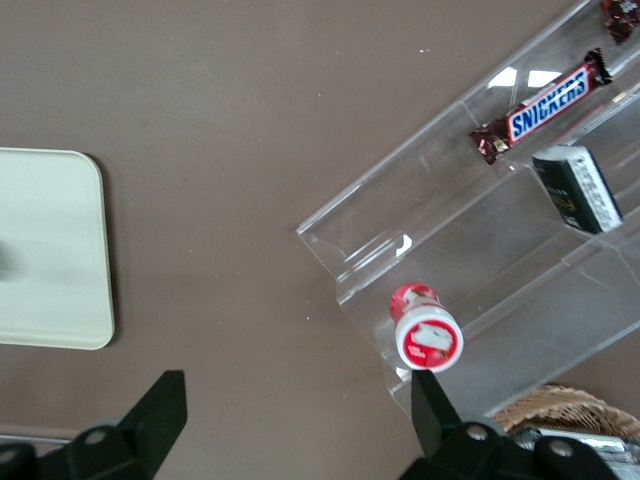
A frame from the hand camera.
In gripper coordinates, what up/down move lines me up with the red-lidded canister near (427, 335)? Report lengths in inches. 1.8 inches down
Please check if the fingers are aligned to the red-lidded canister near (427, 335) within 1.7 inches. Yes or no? No
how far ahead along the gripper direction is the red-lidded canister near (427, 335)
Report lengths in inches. 6.3 inches
